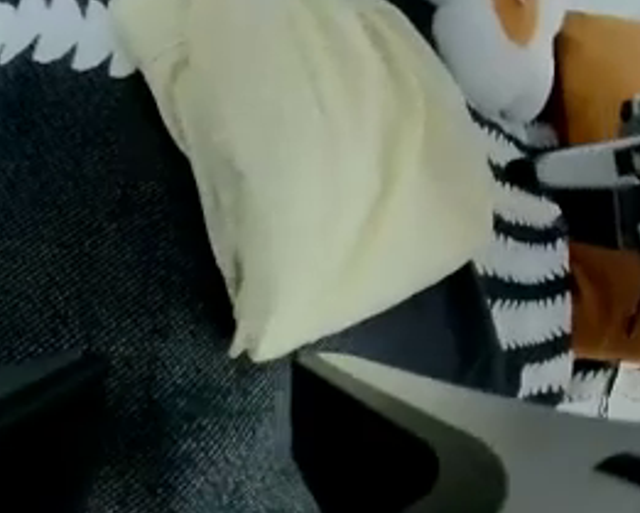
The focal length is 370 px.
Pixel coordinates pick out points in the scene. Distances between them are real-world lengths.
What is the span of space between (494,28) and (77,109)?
1.557ft

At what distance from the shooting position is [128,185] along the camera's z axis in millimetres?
134

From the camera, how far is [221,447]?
142mm

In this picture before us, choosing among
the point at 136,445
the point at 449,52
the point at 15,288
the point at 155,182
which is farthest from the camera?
the point at 449,52

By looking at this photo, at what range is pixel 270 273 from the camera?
0.472 feet

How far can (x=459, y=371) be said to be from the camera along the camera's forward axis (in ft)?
0.91

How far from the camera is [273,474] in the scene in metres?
0.16

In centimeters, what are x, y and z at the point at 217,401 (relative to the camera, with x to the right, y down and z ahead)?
(-3.8, 5.9, 14.4)

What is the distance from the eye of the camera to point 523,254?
1.383 ft

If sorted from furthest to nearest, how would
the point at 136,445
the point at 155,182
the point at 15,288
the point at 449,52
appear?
1. the point at 449,52
2. the point at 155,182
3. the point at 136,445
4. the point at 15,288

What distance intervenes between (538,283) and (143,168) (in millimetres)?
452

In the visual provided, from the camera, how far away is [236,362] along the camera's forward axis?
5.99 inches

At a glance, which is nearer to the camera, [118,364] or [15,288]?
[15,288]

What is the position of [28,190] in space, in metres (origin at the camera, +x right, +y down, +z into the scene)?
(-0.104, -0.021, 0.105)

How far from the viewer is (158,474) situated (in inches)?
4.86

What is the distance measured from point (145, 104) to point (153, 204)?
49 millimetres

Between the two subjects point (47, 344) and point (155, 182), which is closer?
point (47, 344)

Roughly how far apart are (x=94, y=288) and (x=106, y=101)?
0.269 feet

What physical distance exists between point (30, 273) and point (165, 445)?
0.08 m

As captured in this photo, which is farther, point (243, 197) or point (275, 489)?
point (275, 489)

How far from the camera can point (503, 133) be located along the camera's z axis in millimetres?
470

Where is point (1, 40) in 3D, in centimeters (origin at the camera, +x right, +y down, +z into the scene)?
(-13.2, -9.0, 10.0)
